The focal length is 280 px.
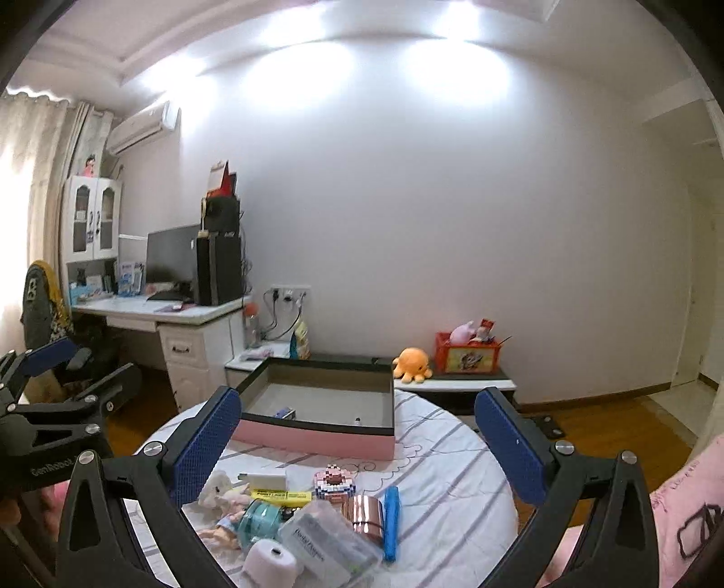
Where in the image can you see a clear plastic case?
[330, 538]

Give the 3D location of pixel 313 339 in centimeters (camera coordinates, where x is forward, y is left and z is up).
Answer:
(161.9, 25.1, -17.2)

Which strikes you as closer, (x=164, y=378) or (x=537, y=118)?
(x=537, y=118)

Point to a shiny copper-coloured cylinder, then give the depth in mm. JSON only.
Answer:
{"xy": [364, 511], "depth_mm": 233}

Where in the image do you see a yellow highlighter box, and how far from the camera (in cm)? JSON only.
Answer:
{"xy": [280, 496], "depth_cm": 27.1}

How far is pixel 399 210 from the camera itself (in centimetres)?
142.5

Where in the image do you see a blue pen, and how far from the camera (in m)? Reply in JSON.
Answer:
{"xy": [392, 520], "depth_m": 0.230}

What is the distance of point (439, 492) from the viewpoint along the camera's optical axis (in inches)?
11.30

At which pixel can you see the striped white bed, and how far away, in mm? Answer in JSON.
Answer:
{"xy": [453, 457], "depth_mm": 353}

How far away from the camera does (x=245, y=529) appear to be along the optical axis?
19.6 centimetres

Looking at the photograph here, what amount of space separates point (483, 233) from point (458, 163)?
42.0 cm

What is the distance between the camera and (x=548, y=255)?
136.0 centimetres

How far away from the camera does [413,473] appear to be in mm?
328

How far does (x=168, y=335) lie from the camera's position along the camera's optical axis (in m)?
1.132

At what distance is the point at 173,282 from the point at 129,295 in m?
0.667

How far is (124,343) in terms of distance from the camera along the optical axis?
192.3 centimetres

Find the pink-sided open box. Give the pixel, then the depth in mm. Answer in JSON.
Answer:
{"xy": [316, 441], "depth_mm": 364}

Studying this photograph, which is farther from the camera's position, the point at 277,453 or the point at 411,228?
the point at 411,228

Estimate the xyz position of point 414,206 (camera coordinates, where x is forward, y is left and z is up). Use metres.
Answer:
(1.412, -0.312, 0.555)

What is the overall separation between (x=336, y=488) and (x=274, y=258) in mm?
1441

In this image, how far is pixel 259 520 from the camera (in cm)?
20.5

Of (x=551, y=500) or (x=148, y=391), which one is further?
(x=148, y=391)

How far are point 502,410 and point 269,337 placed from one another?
1655 mm
